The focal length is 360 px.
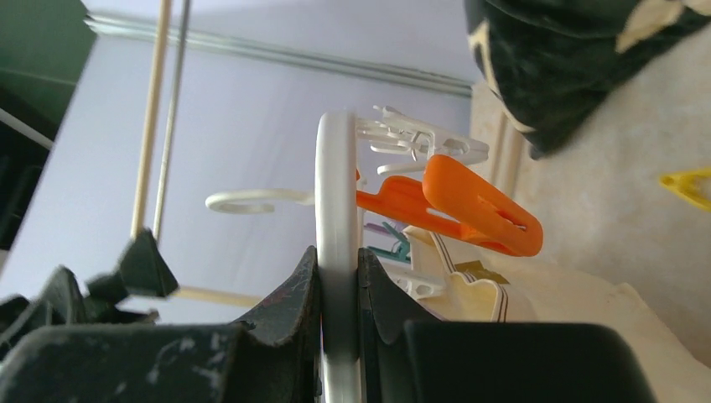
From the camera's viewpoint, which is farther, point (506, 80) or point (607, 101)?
point (607, 101)

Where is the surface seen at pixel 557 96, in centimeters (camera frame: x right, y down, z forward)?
(21.5, -11.4, 38.2)

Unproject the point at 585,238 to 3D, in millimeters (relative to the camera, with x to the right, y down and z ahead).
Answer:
(261, 39, 409)

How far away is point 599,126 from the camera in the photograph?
416 millimetres

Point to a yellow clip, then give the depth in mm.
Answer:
[692,185], 291 mm

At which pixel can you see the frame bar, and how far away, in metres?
[334,168], 0.116 metres

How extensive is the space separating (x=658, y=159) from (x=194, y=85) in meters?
0.892

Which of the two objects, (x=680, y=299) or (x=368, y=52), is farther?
(x=368, y=52)

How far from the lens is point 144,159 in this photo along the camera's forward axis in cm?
54.4

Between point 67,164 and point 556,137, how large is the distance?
95.5cm

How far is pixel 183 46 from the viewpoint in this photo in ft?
1.827

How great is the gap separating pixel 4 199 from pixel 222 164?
216.4cm

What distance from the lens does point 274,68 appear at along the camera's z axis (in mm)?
900

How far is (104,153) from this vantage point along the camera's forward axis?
2.650ft

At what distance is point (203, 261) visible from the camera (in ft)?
2.503

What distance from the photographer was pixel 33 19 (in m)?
1.194

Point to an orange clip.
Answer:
(469,206)

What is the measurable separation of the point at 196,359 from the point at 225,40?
39.07 inches

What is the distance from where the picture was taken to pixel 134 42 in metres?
0.888

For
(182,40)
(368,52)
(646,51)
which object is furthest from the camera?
(368,52)
